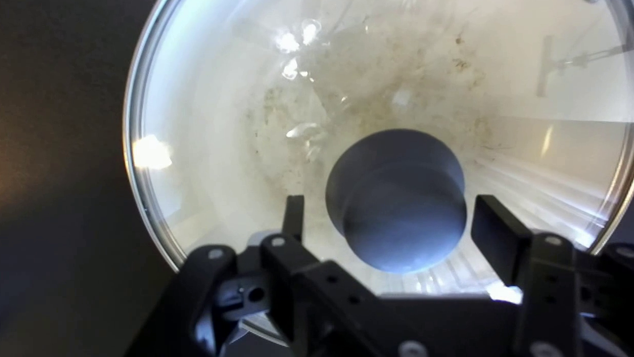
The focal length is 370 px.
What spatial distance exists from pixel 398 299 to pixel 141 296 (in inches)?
11.84

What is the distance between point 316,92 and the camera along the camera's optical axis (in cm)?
24.2

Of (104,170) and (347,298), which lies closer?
(347,298)

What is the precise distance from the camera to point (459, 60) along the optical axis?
237 mm

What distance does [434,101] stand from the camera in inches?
9.57

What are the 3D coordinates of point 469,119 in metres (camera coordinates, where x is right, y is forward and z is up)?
(0.101, 0.246, 0.039)

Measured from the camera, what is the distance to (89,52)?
249 millimetres

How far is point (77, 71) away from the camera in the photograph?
0.254 m

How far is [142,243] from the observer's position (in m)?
0.309

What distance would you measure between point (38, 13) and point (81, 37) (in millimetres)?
27

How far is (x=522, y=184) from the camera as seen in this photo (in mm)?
247

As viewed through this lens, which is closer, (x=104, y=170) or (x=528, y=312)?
(x=528, y=312)

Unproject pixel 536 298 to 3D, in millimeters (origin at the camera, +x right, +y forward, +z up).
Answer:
(51, 86, -28)

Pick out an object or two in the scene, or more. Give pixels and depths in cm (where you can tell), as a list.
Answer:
- knob (403, 224): 16.1 cm
- lid (223, 121)

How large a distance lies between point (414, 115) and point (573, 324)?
0.600ft

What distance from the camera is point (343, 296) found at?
87mm

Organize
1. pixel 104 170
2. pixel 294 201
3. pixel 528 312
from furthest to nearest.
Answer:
pixel 104 170
pixel 294 201
pixel 528 312

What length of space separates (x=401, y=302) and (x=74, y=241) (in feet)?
1.002
